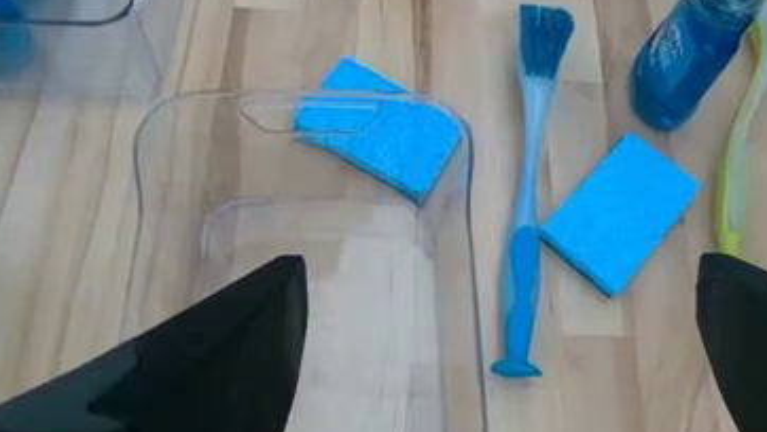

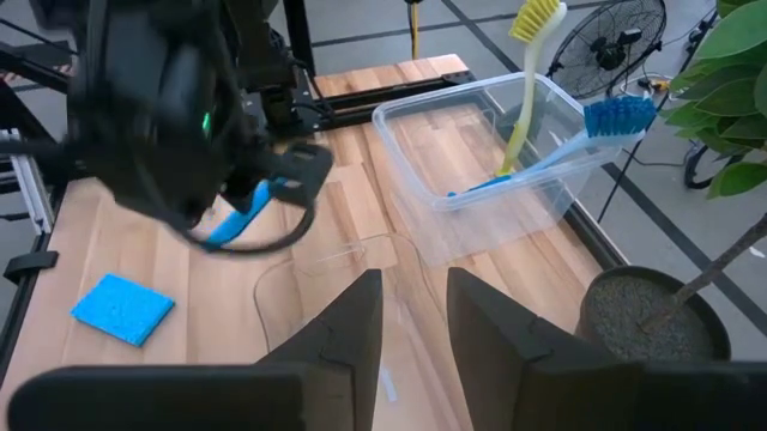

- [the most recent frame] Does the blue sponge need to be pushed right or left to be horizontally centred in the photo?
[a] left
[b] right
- [b] right
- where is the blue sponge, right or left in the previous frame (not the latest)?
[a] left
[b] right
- [b] right
